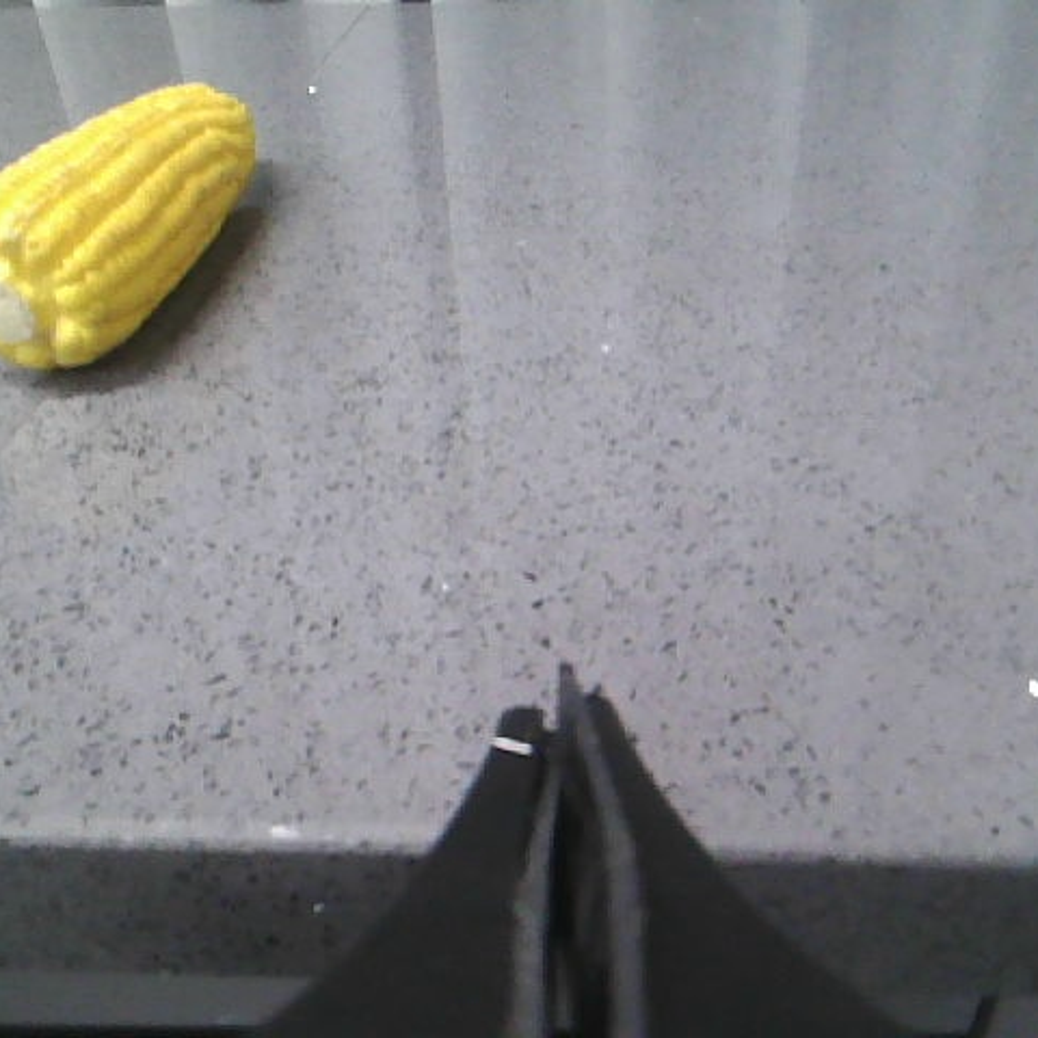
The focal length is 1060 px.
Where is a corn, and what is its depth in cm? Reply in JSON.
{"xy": [61, 249], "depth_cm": 26.7}
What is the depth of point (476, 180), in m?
0.415
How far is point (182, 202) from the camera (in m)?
0.317
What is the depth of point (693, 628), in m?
0.206
